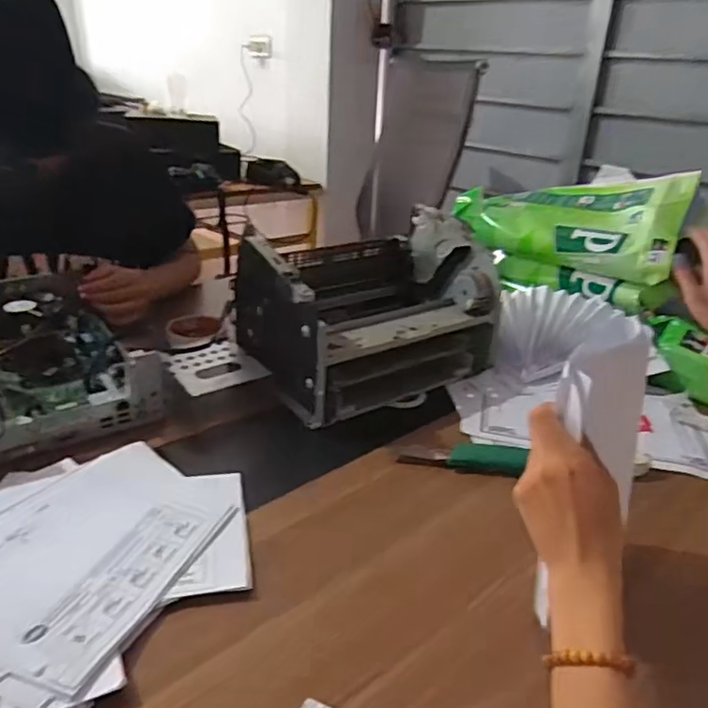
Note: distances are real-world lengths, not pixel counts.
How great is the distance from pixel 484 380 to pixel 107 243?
1457 mm

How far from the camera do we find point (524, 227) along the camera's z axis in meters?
1.048

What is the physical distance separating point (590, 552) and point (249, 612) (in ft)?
0.840

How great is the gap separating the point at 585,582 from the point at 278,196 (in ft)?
7.031

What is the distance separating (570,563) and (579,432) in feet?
0.277

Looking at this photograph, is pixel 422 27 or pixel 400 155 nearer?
pixel 422 27

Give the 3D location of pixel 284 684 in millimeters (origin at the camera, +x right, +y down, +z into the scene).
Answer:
(-49, 233, 422)

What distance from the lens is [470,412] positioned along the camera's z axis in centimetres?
75.8

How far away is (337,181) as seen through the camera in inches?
89.15

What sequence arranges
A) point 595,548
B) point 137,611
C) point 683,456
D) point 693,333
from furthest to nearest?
point 693,333, point 683,456, point 137,611, point 595,548

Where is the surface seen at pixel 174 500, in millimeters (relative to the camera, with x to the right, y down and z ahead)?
(-167, 137, 558)

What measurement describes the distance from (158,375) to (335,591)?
335 mm

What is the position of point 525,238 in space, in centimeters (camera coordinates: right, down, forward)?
(29.8, -20.2, 104.2)

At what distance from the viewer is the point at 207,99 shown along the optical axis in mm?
2601

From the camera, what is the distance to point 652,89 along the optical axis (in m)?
1.836

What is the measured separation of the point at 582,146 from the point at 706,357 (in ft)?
4.461

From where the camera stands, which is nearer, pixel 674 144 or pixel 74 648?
pixel 74 648

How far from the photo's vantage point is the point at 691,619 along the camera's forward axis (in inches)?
23.42

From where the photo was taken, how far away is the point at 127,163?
5.920ft

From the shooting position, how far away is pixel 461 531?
1.796 feet

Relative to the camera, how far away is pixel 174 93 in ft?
7.324

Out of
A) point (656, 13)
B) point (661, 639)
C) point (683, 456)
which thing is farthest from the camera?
point (656, 13)

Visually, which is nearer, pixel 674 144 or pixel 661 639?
pixel 661 639
